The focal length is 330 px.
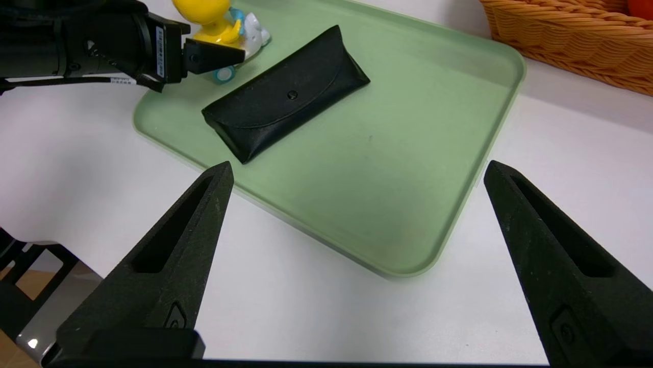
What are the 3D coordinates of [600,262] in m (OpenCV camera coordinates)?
(0.061, 0.017, 0.074)

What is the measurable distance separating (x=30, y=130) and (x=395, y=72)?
0.474 m

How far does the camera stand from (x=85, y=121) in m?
0.421

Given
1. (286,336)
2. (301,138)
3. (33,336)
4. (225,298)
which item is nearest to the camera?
(286,336)

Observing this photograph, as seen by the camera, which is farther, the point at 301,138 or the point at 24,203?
the point at 24,203

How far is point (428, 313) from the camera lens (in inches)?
10.79

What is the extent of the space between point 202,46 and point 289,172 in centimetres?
14.1

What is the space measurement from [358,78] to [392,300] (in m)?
0.227

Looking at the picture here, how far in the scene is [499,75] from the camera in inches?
13.58

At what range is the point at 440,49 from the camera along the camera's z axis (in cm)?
37.0

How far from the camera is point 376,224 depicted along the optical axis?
0.308 metres

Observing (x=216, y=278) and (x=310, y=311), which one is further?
(x=216, y=278)

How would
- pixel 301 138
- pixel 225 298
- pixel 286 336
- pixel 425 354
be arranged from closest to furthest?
pixel 425 354 < pixel 286 336 < pixel 225 298 < pixel 301 138

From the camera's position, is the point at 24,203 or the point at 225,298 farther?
the point at 24,203

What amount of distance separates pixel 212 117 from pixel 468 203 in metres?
0.264

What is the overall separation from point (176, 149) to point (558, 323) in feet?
1.265

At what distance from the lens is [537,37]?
1.023 ft

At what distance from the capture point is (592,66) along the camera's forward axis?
316 millimetres

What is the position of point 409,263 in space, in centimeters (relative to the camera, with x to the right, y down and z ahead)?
(7.1, 6.8, 29.0)

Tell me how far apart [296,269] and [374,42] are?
0.894ft

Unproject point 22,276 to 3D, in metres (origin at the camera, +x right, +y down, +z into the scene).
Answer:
(-0.446, 0.131, 0.478)

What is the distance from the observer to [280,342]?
0.285m

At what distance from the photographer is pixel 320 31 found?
1.340 feet
